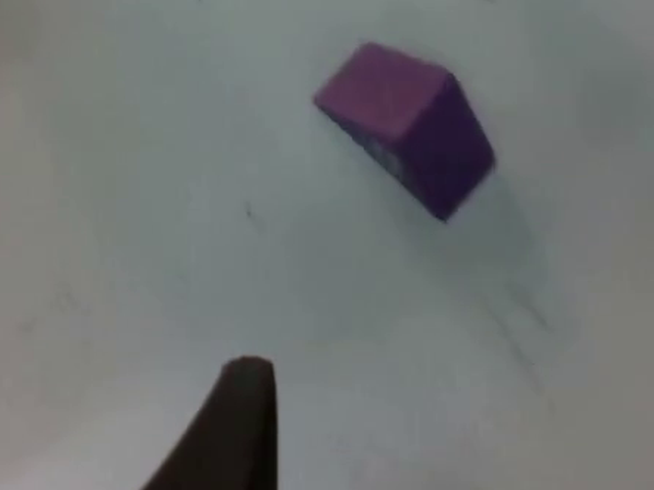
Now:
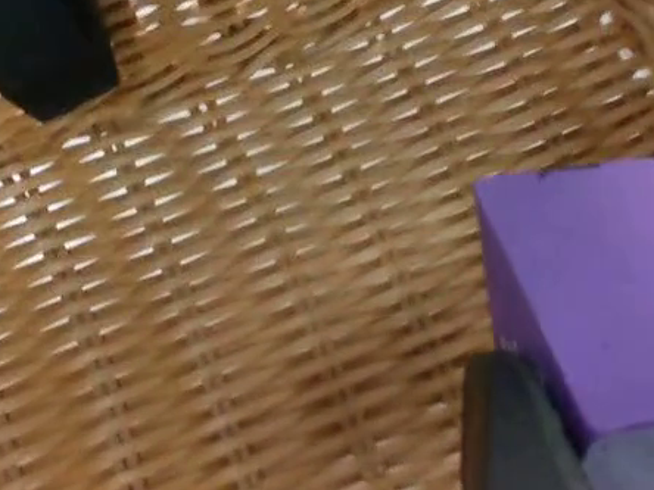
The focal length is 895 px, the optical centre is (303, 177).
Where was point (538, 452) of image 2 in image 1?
on the gripper
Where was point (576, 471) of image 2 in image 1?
on the gripper
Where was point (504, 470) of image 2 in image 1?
on the gripper
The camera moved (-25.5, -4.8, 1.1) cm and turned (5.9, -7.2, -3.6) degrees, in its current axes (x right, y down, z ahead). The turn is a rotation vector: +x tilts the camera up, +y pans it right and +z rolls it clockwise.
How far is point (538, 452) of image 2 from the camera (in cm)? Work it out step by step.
In image 1: it moves with the camera, so can't triangulate
Depth ≈ 8.9 cm
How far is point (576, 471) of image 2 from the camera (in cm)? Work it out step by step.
In image 1: it moves with the camera, so can't triangulate
Depth ≈ 8.6 cm
